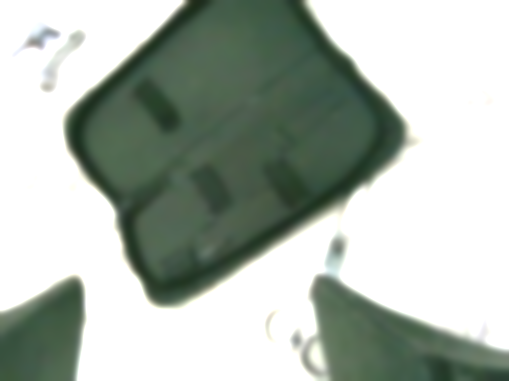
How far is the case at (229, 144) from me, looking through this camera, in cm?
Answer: 28.8 cm
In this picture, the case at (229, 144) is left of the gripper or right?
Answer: right
